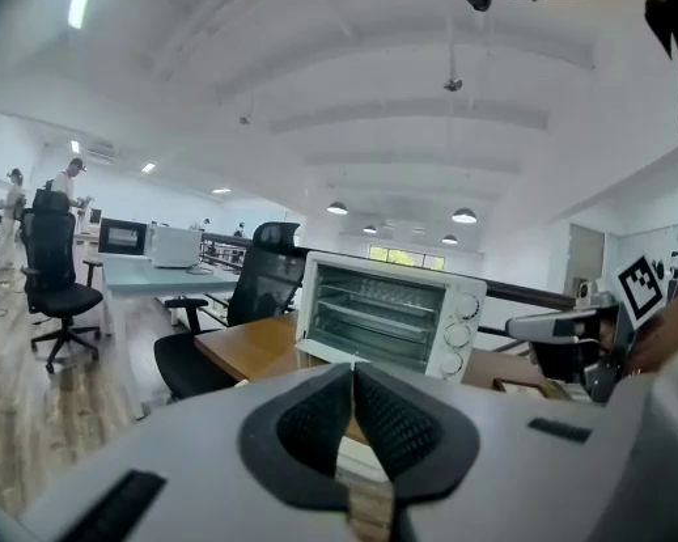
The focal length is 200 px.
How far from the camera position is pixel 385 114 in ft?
9.255

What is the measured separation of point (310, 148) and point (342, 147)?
0.786 metres

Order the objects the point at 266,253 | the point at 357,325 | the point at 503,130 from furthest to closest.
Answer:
1. the point at 503,130
2. the point at 266,253
3. the point at 357,325

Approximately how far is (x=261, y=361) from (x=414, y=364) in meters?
0.368

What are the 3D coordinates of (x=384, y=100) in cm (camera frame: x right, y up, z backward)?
(69.2, 274.7, -250.9)

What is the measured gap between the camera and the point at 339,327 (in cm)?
57.1

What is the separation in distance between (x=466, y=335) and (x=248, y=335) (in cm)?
55.8

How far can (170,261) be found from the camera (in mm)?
1008

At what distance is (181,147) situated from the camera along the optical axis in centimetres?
254.5

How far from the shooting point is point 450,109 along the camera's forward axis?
2.308 meters

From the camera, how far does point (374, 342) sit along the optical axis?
0.515m

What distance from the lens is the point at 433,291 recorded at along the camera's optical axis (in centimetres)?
43.3

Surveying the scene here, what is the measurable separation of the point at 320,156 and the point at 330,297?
4940 mm

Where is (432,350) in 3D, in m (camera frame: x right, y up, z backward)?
(0.194, -0.168, -0.372)

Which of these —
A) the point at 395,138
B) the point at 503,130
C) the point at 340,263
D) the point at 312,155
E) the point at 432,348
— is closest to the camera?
the point at 432,348

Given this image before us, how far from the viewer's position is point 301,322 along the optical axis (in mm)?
506

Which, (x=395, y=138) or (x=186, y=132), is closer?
(x=186, y=132)

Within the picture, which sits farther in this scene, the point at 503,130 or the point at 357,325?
the point at 503,130

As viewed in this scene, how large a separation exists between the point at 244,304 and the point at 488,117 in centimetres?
410.0

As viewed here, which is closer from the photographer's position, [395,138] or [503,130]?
[503,130]

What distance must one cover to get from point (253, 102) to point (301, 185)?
2.625 m

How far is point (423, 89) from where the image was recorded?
2.106m

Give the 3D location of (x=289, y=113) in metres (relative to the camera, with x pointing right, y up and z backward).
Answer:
(-0.964, 2.982, -3.097)
